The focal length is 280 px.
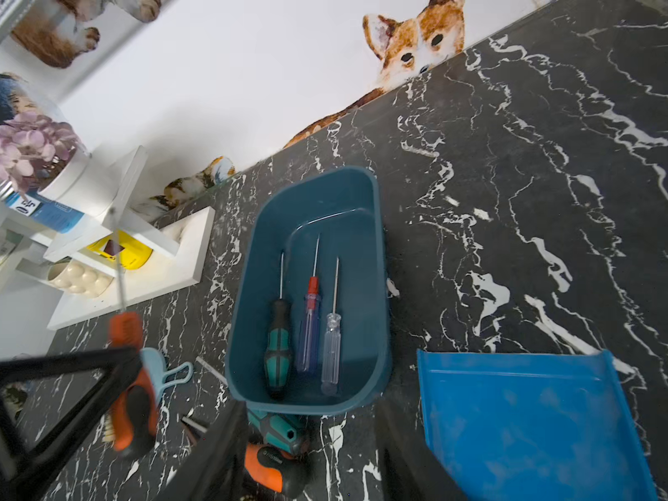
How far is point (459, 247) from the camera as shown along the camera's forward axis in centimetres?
30.0

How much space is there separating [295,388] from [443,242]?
0.21 m

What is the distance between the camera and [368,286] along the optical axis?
0.32 meters

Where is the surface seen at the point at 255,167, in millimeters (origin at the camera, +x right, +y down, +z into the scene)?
(-162, -157, 559)

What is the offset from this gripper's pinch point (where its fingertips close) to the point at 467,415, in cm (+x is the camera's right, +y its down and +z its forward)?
(11.1, 6.9, 13.4)

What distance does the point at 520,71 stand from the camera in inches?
14.91

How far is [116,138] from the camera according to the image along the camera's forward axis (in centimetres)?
54.3

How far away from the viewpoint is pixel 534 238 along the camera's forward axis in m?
0.28

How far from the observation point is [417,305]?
289mm

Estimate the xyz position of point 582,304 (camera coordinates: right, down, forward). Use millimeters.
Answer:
(193, 40, 237)

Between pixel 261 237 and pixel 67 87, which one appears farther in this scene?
pixel 67 87

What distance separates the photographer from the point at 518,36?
1.355 feet

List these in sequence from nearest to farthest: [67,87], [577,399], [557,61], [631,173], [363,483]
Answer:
[577,399] < [363,483] < [631,173] < [557,61] < [67,87]

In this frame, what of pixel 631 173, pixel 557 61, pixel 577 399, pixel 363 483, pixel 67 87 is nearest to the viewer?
pixel 577 399

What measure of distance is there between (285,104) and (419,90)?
0.779ft

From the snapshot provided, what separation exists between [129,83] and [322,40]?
34.6 centimetres

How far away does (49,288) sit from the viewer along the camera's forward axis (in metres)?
0.68

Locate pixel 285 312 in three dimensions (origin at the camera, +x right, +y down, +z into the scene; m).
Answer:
(-0.060, 0.070, 0.329)

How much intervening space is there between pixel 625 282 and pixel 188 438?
44.9 cm

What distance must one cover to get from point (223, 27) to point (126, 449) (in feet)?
1.71

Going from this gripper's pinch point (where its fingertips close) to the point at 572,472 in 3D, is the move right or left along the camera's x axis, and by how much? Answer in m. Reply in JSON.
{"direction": "right", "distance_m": 0.161}

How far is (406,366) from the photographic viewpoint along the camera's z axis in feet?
0.88

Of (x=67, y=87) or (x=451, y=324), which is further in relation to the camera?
(x=67, y=87)

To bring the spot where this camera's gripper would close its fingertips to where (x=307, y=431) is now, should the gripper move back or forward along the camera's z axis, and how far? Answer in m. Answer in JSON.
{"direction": "forward", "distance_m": 0.165}

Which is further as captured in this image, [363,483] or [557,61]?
[557,61]

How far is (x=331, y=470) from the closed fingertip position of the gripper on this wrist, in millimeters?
205

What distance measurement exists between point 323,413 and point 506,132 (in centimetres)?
34.5
